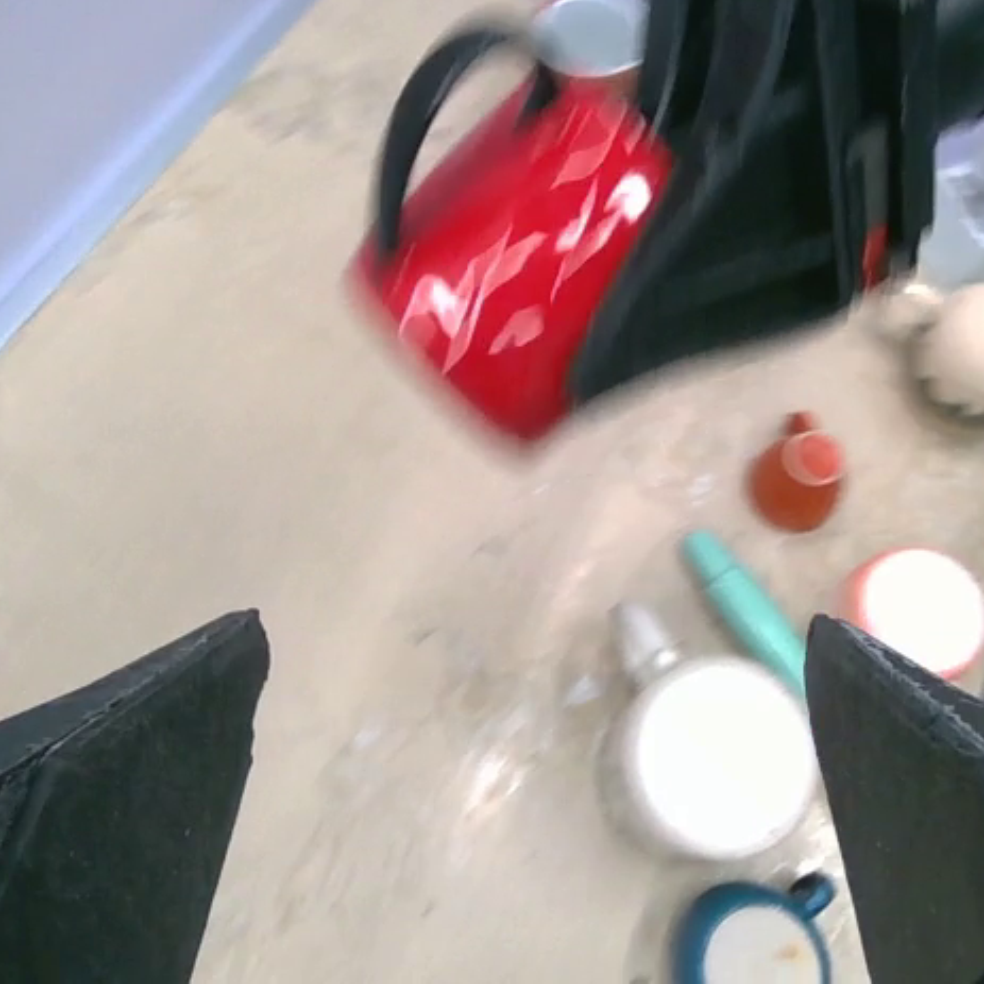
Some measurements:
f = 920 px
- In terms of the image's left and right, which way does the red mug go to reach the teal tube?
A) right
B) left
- A
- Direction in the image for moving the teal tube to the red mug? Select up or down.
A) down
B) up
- B
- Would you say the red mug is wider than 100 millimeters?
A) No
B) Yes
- A
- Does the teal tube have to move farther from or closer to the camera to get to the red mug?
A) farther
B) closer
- B
